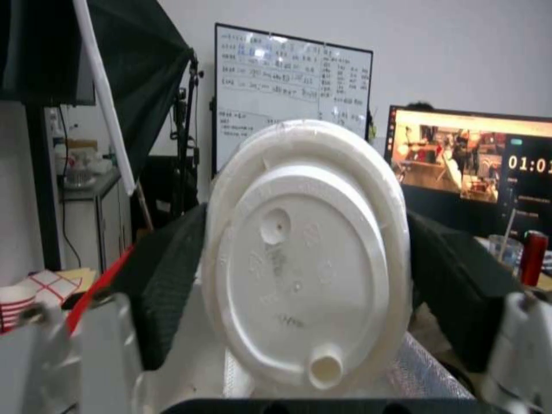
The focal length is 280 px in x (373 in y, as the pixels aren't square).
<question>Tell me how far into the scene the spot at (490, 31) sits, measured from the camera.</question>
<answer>It's about 315.1 centimetres away.</answer>
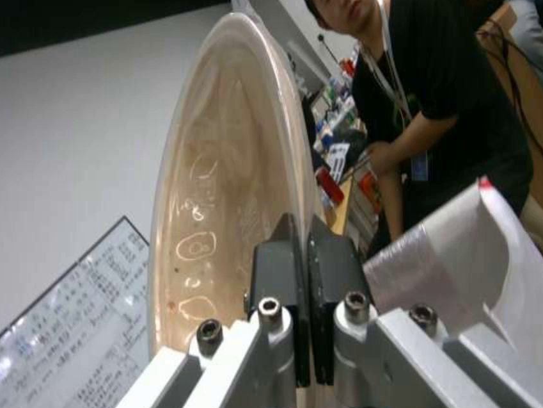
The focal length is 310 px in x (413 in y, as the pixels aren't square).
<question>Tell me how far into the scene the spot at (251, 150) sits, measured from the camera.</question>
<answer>It's about 21.4 centimetres away.</answer>
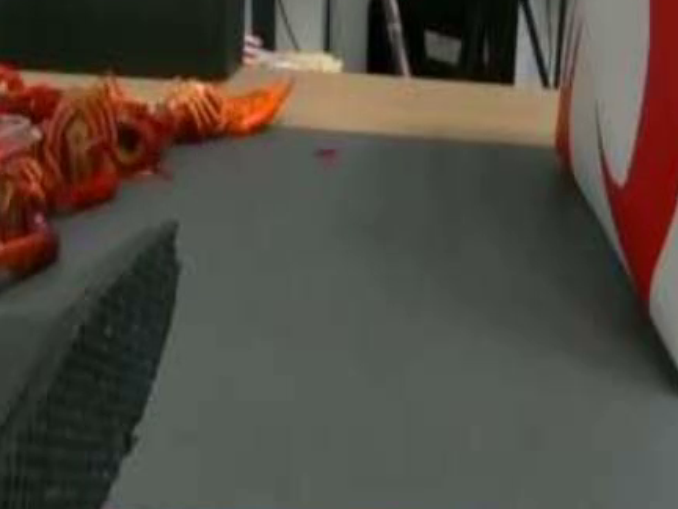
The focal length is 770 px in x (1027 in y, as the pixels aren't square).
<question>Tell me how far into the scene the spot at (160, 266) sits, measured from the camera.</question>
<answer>It's about 11.8 centimetres away.</answer>
